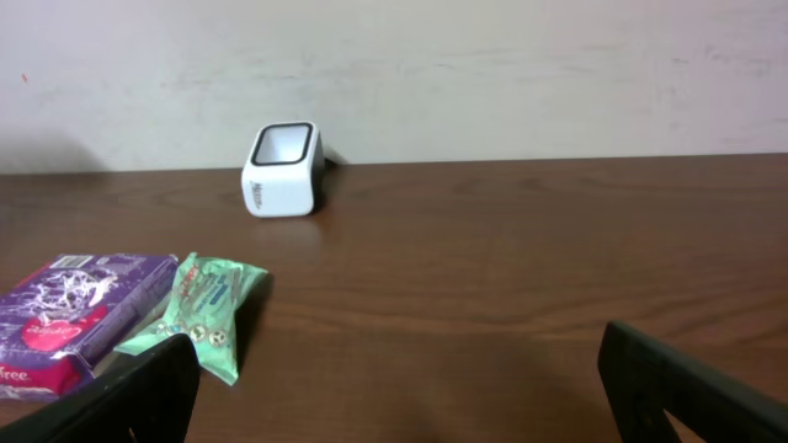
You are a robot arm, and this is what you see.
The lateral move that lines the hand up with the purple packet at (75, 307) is 0.24 m left.
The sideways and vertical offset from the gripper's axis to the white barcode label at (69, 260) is 0.29 m left and 0.11 m down.
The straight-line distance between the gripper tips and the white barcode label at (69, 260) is 0.38 m.
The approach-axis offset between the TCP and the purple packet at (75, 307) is 0.17 m.
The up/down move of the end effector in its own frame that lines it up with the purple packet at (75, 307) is 0.11 m down.
